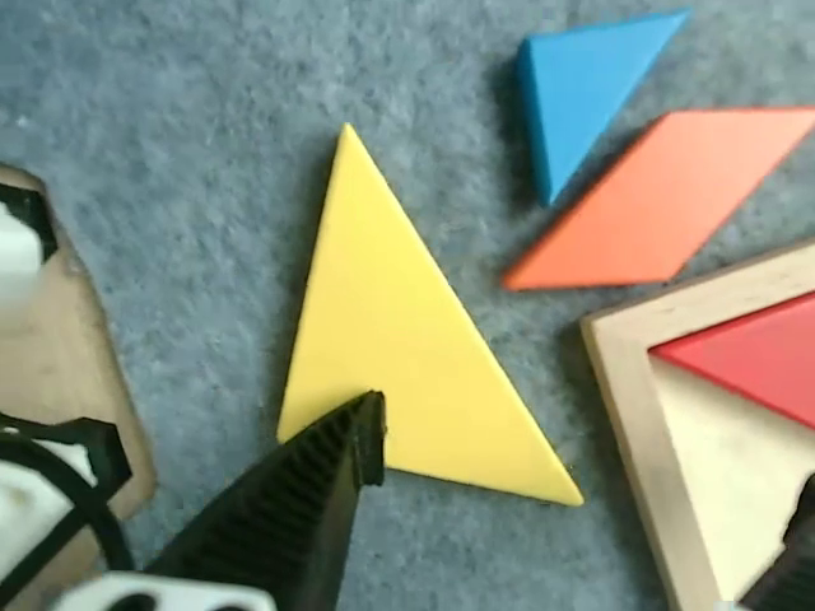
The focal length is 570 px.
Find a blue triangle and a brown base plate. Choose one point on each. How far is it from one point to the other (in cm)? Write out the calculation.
Blue triangle: at (580, 83), depth ≈ 11.0 cm
Brown base plate: at (57, 381), depth ≈ 12.2 cm
Difference across the image ≈ 12.2 cm
Depth difference = 12.2 − 11.0 = 1.2 cm
Total distance = √(difference across the image² + depth difference²) = √(12.2² + 1.2²) = 12.3 cm
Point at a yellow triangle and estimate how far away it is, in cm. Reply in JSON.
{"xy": [394, 371], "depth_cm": 12.2}
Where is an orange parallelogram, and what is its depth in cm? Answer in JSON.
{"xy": [661, 199], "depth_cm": 11.5}
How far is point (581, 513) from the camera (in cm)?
13.1
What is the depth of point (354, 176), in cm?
11.4
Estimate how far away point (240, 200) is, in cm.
11.8
